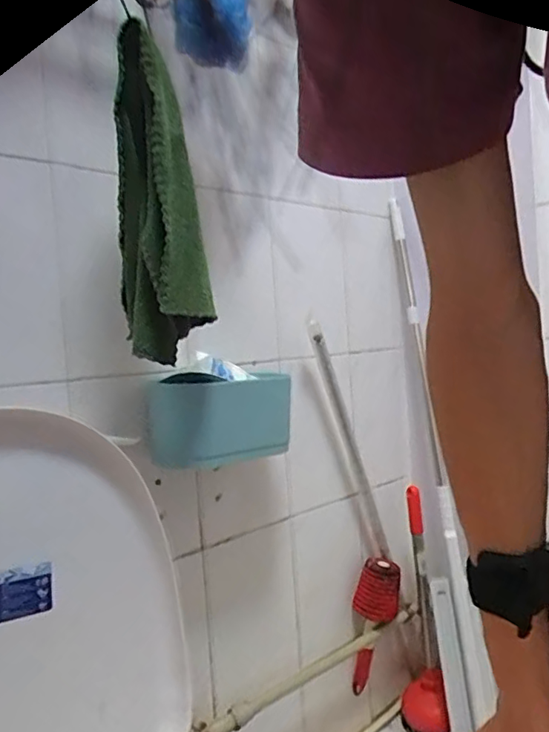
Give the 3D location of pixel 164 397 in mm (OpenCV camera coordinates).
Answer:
(-155, 44, 785)

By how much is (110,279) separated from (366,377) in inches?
24.29

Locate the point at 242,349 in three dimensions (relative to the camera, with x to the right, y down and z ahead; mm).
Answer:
(-58, -30, 1005)

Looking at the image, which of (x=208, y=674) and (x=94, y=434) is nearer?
(x=94, y=434)

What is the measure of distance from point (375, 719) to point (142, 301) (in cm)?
110.7

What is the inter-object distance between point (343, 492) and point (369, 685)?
440 millimetres

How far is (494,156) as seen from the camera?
297mm

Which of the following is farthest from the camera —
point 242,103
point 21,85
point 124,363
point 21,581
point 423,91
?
point 242,103

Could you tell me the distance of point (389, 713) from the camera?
1.262m

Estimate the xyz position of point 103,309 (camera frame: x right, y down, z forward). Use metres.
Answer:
(-0.267, -0.089, 0.870)

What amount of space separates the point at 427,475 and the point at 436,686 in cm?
45.4

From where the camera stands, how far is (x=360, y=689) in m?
1.216

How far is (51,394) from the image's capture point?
77.9 cm

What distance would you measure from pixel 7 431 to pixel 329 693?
93.3 cm

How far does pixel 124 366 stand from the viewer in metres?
0.918

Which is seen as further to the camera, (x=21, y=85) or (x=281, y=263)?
(x=281, y=263)

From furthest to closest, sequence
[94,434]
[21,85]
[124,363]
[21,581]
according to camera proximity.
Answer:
[124,363], [21,85], [94,434], [21,581]

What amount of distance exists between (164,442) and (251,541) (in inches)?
14.23

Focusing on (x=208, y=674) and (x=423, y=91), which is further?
(x=208, y=674)

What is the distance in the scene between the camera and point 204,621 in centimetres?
94.0

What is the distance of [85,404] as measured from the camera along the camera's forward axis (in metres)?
0.842

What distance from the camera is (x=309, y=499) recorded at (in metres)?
1.128

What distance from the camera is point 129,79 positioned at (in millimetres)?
670
